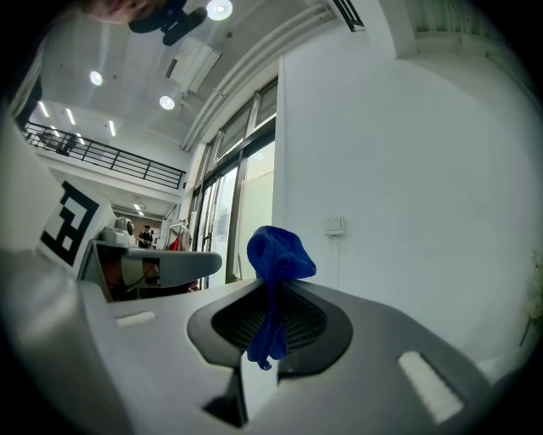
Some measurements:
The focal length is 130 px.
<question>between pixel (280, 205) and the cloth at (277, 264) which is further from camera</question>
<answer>pixel (280, 205)</answer>
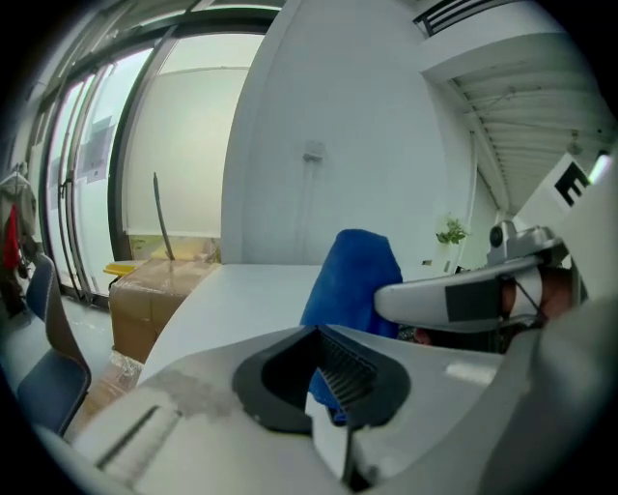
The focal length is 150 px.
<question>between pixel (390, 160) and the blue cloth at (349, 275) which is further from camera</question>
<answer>pixel (390, 160)</answer>
